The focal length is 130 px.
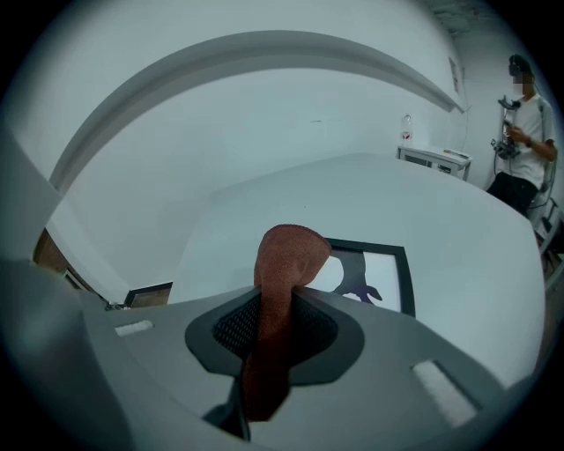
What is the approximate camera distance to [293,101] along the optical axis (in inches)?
22.39

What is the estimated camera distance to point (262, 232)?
274 millimetres

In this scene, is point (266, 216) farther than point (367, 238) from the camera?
Yes

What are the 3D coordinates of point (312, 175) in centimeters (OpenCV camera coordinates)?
(12.1, -18.8, 50.7)

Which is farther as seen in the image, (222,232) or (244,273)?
(222,232)

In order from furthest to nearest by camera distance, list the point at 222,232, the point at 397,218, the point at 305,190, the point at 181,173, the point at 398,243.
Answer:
the point at 181,173
the point at 305,190
the point at 222,232
the point at 397,218
the point at 398,243

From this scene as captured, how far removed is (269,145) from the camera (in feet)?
2.173

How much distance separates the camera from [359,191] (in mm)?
326

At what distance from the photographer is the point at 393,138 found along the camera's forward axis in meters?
0.791

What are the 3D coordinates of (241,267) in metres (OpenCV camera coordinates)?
(-0.067, 0.073, 0.207)

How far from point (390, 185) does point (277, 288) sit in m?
0.428

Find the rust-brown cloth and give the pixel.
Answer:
(286, 250)

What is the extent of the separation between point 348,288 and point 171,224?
0.955 meters

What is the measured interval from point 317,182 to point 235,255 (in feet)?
1.138

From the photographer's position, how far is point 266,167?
0.716 meters

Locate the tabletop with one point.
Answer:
(457, 211)

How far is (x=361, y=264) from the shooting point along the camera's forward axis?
0.156 meters

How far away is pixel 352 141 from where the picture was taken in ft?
2.456

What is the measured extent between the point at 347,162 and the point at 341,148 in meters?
0.253
